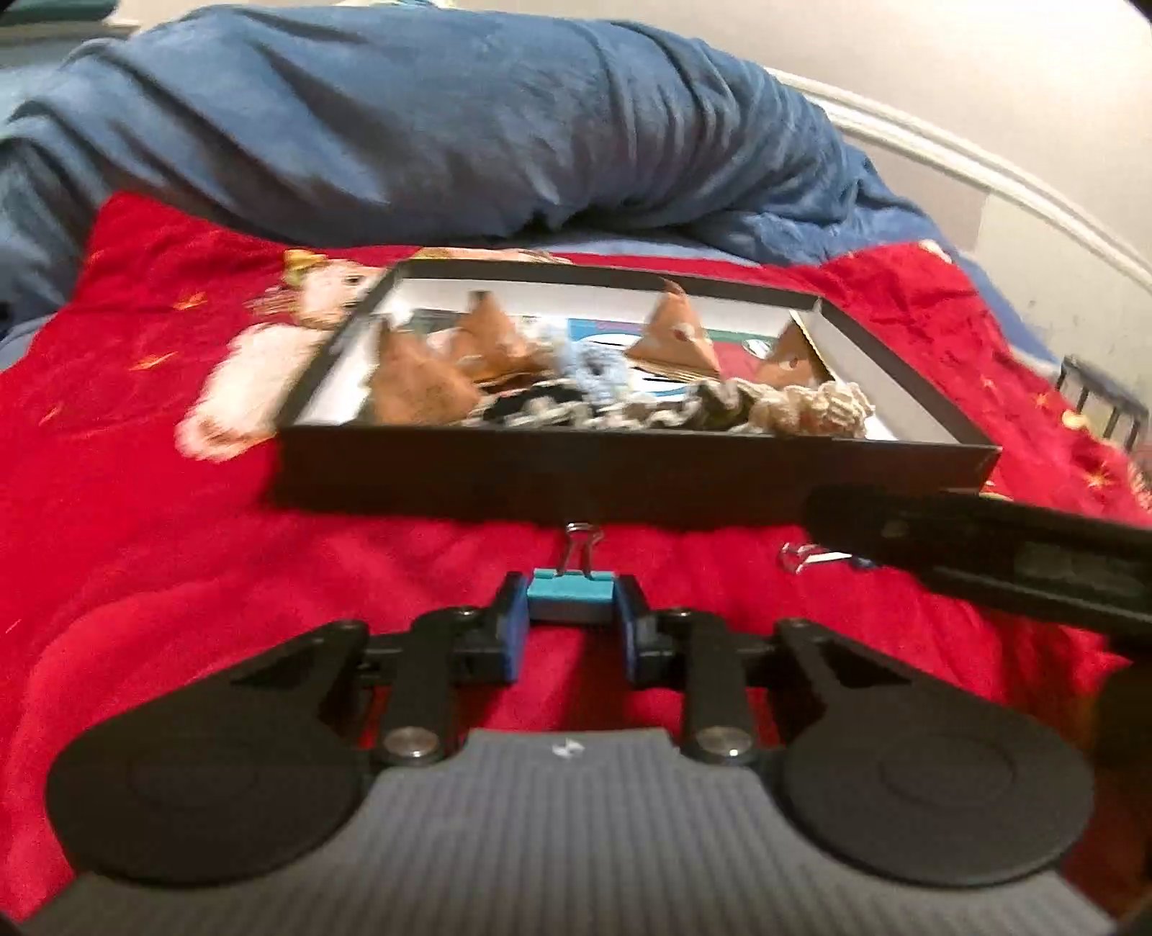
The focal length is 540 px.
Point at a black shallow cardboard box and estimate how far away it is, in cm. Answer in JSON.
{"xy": [338, 463], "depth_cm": 16.8}
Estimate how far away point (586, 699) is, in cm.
14.0
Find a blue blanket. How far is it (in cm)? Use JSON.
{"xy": [330, 124], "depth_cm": 41.6}
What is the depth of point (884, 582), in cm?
18.1
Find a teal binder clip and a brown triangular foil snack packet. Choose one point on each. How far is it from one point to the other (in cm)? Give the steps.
Teal binder clip: at (566, 596), depth ≈ 15.0 cm
Brown triangular foil snack packet: at (674, 343), depth ≈ 29.5 cm
Gap across the image ≈ 12.1 cm
Depth gap = 29.5 - 15.0 = 14.5 cm
Total distance = √(gap across the image² + depth gap²) = √(12.1² + 14.5²) = 18.9 cm
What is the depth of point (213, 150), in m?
0.36
